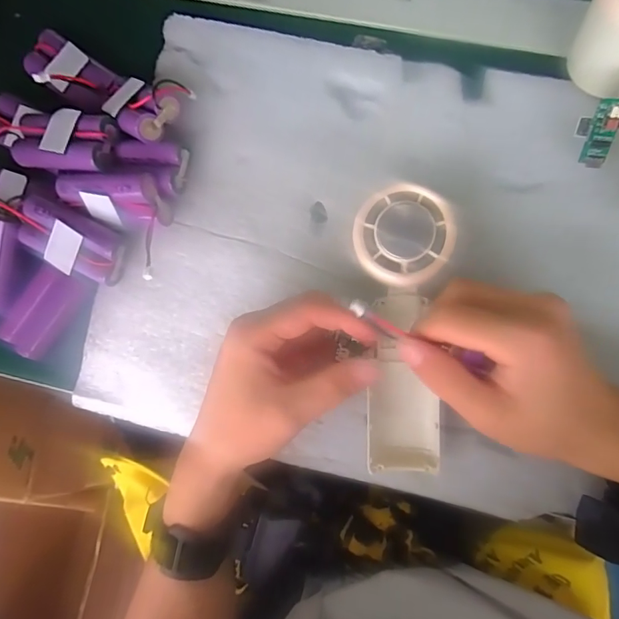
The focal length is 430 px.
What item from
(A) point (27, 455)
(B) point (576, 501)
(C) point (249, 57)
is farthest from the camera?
(A) point (27, 455)

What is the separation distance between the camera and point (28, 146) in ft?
1.020

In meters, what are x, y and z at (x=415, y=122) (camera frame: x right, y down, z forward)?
(0.072, -0.124, 0.291)

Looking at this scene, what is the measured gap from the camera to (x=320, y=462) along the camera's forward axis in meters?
0.278

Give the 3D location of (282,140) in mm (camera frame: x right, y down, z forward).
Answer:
(-17, -115, 309)

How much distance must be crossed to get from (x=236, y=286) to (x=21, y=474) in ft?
1.446

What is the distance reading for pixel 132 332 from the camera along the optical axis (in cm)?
31.0

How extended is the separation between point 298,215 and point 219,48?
129mm

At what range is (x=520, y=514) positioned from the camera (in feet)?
0.812

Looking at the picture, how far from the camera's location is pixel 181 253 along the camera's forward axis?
0.306 metres

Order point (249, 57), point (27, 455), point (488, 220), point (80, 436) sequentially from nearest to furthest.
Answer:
point (488, 220) < point (249, 57) < point (27, 455) < point (80, 436)

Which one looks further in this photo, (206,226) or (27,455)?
(27,455)

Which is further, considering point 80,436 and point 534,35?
point 80,436

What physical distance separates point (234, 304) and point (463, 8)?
0.261 meters

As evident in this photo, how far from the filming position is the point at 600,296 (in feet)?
0.864

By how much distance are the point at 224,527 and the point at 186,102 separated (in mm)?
281

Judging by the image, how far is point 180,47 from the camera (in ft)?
1.081

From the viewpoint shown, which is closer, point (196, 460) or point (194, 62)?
point (196, 460)

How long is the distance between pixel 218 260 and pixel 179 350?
67mm

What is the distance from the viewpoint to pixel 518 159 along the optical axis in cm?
27.7

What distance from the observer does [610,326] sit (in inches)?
10.15

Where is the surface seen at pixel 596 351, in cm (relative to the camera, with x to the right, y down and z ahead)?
(18.1, 2.6, 25.5)

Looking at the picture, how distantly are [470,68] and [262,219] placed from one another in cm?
17.1
